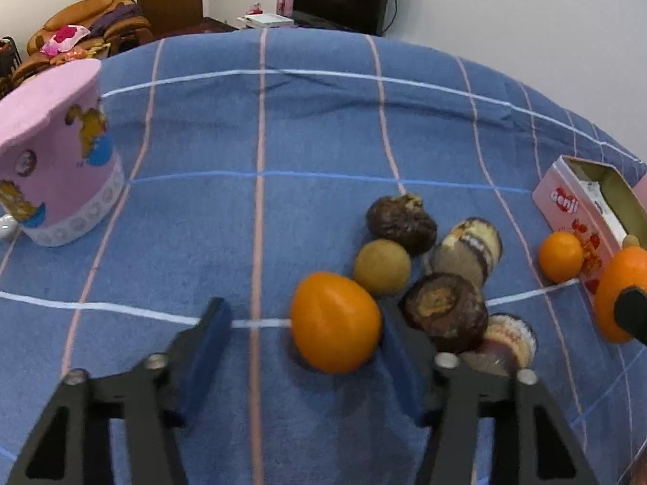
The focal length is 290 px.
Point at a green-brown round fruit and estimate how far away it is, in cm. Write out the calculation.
Pixel: (382, 267)
Edge pixels: (360, 248), (405, 286)
Apparent size = √((405 - 360)² + (286 - 248)²) = 59 px
True size ≈ 2.7 cm
Depth = focal length · true size / apparent size = 290 · 2.7 / 59 = 13.3 cm
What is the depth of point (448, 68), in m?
0.210
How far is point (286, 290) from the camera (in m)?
0.131
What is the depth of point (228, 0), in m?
2.539
